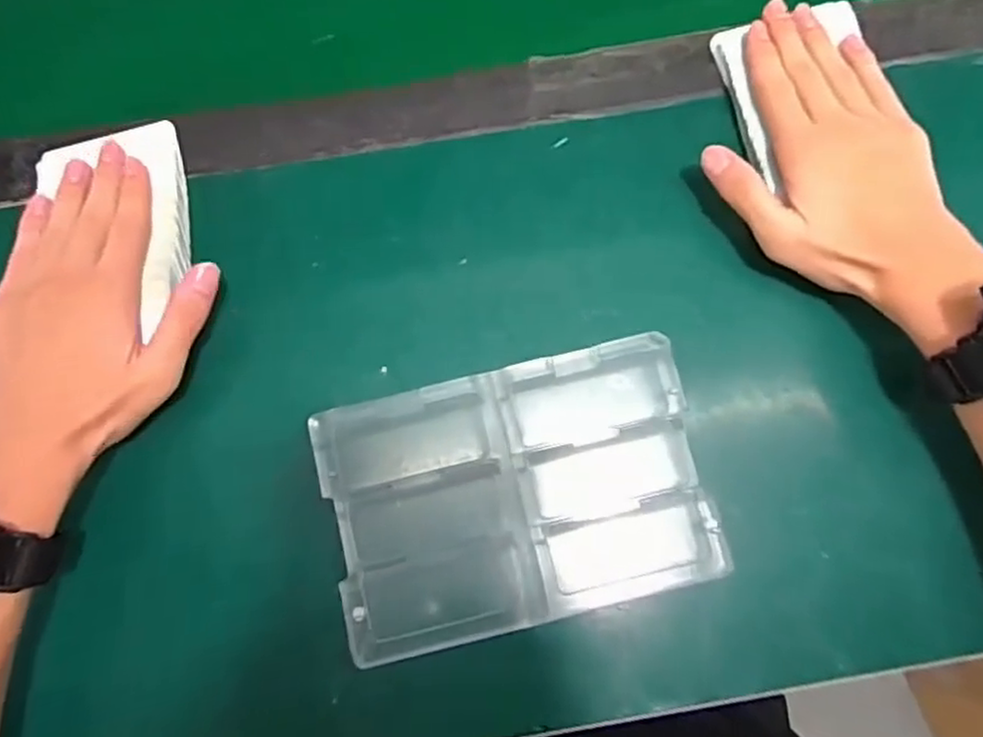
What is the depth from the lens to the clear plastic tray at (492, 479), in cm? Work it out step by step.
Edges: (339, 594), (709, 500)
Physical size across the line of sight ~ 20.5 cm
Size in the image = sqrt((709 - 339)**2 + (594 - 500)**2) = 382 px
Focal length ~ 680 px
Depth = focal length * physical size / size in the image = 680 * 20.5 / 382 = 36.5 cm
